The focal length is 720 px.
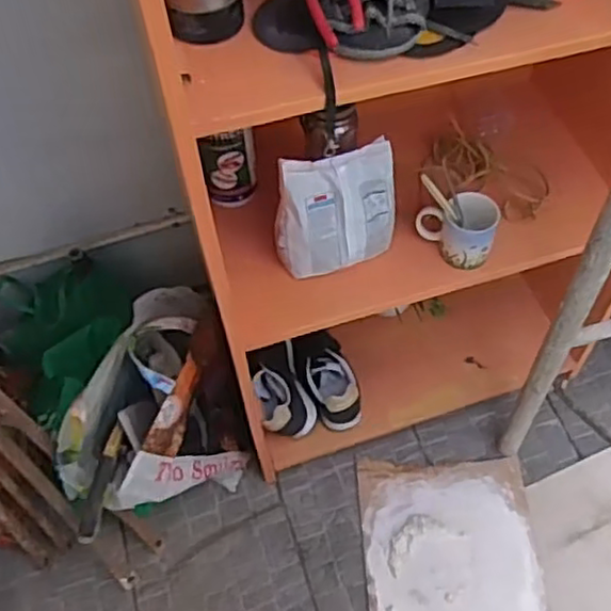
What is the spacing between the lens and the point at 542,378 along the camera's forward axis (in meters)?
1.155

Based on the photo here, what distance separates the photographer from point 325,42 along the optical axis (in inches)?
27.81

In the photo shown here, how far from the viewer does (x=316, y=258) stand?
3.496ft

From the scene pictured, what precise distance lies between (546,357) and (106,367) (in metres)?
0.694

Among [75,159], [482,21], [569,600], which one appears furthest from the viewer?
[75,159]

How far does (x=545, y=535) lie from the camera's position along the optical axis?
135.5cm

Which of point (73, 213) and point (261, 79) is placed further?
point (73, 213)

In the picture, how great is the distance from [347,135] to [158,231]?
633mm

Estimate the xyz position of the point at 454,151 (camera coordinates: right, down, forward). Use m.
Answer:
(0.247, -0.253, 1.162)

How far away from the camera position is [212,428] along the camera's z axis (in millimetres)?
1339

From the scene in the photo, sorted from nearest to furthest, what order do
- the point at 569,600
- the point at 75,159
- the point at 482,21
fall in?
the point at 482,21 → the point at 569,600 → the point at 75,159

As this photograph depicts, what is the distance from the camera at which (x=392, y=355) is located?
145.4 cm

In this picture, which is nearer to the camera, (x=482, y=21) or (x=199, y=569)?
(x=482, y=21)

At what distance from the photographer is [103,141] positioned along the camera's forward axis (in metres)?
1.536

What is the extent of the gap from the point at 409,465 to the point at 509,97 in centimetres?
74.0

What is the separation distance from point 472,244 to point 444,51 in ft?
1.235

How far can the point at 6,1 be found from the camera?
132.3 centimetres

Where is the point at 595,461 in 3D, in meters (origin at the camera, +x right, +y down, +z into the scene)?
(0.594, 0.318, 1.429)

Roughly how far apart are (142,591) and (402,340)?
0.666 meters

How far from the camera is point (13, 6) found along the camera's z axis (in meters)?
1.335

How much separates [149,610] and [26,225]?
30.11 inches

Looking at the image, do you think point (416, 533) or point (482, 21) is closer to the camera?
point (482, 21)

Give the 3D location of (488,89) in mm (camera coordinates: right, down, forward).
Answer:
(316, -373, 1207)
